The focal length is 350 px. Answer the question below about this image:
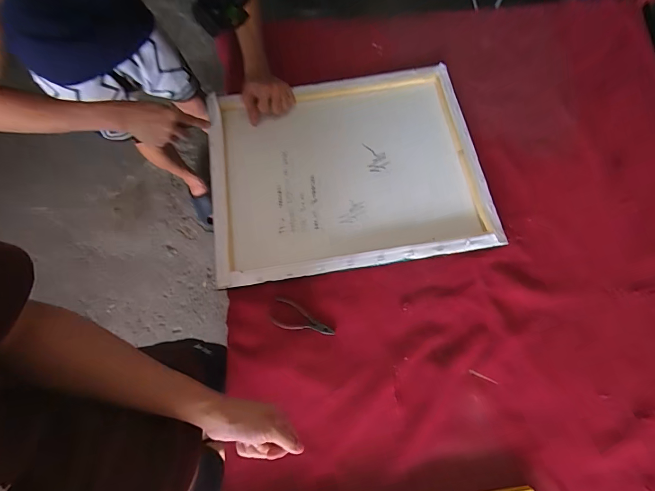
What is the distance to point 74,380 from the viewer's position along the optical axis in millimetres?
375

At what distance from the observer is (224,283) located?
0.595m

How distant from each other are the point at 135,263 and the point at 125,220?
19.7 cm

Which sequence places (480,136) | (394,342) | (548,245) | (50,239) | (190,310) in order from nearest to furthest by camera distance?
(394,342) → (548,245) → (480,136) → (190,310) → (50,239)

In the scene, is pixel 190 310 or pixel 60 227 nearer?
pixel 190 310

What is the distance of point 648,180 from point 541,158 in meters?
0.231

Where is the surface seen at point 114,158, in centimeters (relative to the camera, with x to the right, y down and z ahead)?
(-91.5, -37.4, 148.7)

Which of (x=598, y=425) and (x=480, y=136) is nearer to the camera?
(x=598, y=425)

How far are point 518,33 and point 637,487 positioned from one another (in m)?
0.875

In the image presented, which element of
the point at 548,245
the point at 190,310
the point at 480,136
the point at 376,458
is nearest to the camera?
the point at 376,458

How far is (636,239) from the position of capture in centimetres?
65.4

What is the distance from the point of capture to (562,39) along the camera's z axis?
0.809 m

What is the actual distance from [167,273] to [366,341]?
1.071m

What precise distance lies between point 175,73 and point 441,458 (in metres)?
1.074

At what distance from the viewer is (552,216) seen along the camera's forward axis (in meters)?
0.667

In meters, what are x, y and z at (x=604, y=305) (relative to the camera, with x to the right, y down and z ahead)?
(0.469, 0.102, 0.586)

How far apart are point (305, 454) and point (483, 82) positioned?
79.1cm

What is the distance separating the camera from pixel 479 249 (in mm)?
602

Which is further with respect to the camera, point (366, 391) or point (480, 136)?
point (480, 136)

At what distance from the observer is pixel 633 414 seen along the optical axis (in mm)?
530

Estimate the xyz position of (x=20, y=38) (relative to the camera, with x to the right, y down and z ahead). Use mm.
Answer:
(-659, -444, 742)

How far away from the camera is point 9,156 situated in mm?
1608

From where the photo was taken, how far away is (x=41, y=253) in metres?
1.440
